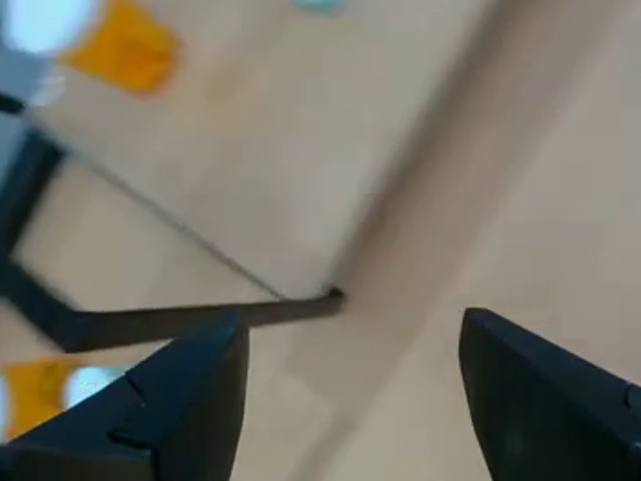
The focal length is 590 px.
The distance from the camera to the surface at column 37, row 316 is 5.0 inches.
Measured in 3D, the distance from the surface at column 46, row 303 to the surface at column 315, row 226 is 5.6 inches.
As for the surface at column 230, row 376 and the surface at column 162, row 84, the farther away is the surface at column 162, row 84.
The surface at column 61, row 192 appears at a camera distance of 14.2 inches.
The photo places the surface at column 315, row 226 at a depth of 10.0 inches.
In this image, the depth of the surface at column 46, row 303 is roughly 5.0 inches.
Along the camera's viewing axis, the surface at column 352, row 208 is 9.8 inches out.
